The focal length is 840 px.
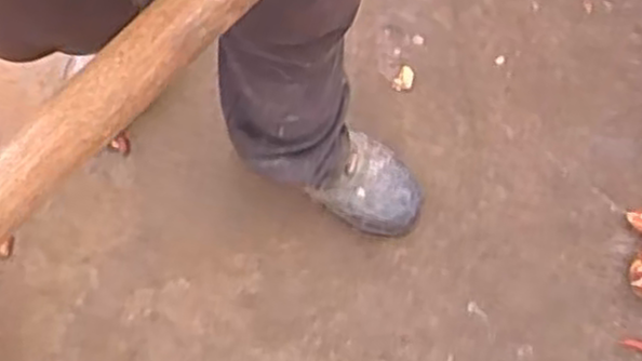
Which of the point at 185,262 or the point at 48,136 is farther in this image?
the point at 185,262

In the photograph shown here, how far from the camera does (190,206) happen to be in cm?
125.7

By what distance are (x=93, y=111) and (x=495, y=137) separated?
942 millimetres

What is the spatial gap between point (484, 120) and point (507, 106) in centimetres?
4.5

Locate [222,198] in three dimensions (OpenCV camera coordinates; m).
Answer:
(-0.147, 0.026, 1.256)

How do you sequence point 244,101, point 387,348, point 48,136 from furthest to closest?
point 387,348
point 244,101
point 48,136

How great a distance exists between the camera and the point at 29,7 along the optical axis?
29.16 inches

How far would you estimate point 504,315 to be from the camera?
1212mm

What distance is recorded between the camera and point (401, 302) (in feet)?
4.000

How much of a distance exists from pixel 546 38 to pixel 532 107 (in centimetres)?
11.2

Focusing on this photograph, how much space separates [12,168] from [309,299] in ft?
2.855

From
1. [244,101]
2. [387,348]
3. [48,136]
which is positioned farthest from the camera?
[387,348]

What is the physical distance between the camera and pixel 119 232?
125.5 cm

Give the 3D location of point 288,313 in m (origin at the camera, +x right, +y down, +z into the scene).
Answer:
(-0.047, 0.192, 1.215)

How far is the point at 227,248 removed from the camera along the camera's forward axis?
123.8 centimetres

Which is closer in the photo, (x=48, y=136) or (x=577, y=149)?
(x=48, y=136)

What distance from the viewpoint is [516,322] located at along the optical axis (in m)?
1.213

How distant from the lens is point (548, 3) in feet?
4.179

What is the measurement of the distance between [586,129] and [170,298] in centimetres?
66.4

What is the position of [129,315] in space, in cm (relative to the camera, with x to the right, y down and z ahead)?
(-27.9, 19.6, 123.6)

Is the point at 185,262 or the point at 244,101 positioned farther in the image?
the point at 185,262

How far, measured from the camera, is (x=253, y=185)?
125.3cm

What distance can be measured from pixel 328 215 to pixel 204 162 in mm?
202
